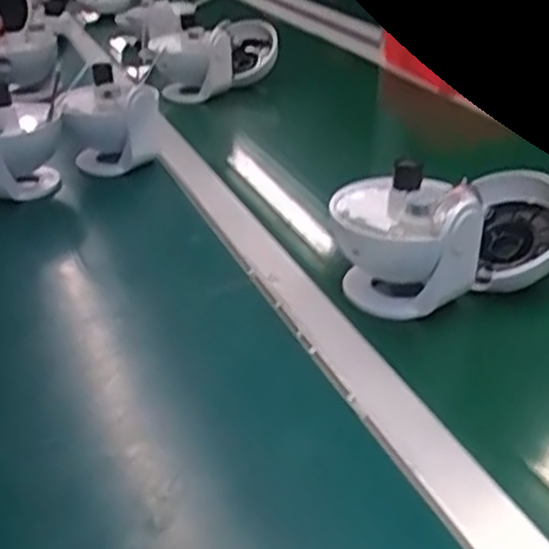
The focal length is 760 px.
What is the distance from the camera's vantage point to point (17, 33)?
3.561 ft

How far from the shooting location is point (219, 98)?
1110 mm

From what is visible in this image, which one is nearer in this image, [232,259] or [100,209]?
[232,259]

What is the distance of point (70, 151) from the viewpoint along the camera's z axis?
33.47 inches

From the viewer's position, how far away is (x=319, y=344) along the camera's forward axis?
57.6 cm

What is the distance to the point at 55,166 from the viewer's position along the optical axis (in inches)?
33.06

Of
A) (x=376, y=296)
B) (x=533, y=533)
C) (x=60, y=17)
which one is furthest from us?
(x=60, y=17)

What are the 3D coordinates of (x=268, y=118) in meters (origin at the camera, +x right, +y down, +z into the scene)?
(-0.010, -0.240, 1.196)

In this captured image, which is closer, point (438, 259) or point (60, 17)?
point (438, 259)

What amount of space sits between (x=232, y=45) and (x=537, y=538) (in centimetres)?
85.8

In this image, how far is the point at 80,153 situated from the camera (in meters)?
0.874

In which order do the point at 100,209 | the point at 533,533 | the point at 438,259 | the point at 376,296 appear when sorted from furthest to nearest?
the point at 100,209
the point at 376,296
the point at 438,259
the point at 533,533

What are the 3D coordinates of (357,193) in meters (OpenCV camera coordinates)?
(0.068, -0.066, 0.634)

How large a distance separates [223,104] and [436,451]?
75.5cm

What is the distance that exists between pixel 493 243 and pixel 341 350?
7.72 inches

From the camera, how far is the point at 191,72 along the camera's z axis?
1084mm

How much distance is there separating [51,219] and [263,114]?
456 millimetres

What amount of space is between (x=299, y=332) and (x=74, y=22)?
1.197 meters

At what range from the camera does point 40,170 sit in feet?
2.693

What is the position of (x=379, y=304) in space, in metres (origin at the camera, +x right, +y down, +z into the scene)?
(0.086, 0.025, 0.624)

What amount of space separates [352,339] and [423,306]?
6.6 cm

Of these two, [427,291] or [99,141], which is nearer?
[427,291]

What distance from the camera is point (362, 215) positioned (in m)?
0.612
